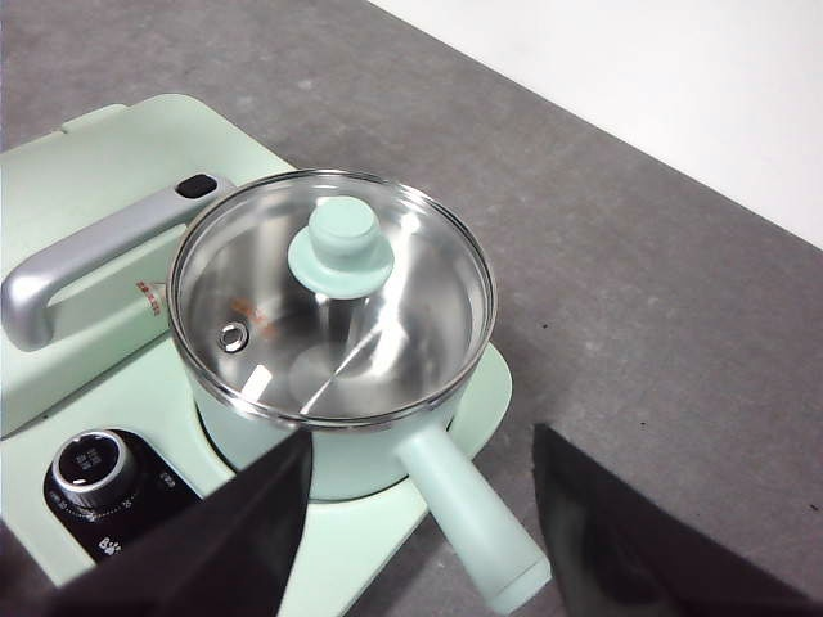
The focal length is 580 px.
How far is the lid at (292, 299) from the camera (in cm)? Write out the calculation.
Actual span ≈ 15.4 cm
Edges: (169, 299), (494, 299)
Apparent span = 494 - 169 = 325 px
Distance from the camera = focal length · actual span / apparent span = 580 · 15.4 / 325 = 27.5 cm
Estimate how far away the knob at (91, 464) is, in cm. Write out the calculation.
Actual span ≈ 3.7 cm
Edges: (74, 437), (115, 501)
Apparent span = √((115 - 74)² + (501 - 437)²) = 76 px
Distance from the camera = focal length · actual span / apparent span = 580 · 3.7 / 76 = 28.2 cm
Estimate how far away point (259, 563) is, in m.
0.092
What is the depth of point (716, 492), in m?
0.405
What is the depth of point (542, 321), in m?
0.477
